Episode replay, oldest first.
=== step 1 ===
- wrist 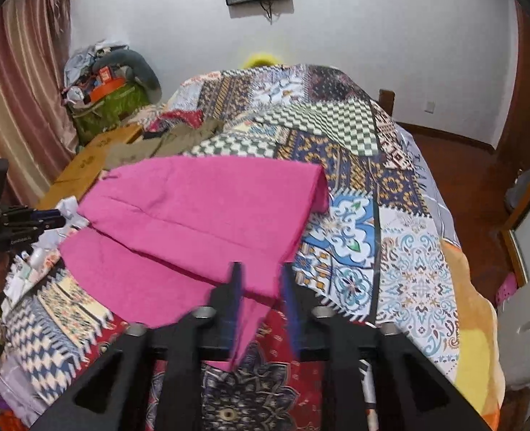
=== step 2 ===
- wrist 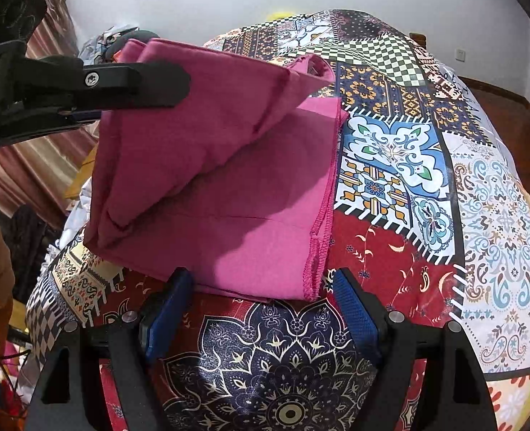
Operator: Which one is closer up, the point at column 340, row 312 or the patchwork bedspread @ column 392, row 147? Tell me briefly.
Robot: The closer one is the point at column 340, row 312.
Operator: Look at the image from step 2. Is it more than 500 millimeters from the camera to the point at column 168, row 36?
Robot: yes
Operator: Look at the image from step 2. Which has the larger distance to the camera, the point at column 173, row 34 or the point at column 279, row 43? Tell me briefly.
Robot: It's the point at column 173, row 34.
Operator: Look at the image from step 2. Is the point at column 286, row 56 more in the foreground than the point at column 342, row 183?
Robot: no
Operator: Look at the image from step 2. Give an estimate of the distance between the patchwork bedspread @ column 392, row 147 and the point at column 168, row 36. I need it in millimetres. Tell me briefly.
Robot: Looks like 1801 millimeters.
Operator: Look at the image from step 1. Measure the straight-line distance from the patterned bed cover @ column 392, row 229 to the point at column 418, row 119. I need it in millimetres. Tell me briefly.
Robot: The distance is about 1646 millimeters.
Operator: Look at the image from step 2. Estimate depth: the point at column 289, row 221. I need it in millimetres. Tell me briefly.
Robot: Roughly 129 millimeters from the viewpoint.
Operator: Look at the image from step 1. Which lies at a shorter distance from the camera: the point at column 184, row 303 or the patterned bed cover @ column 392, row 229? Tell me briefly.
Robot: The point at column 184, row 303, I think.
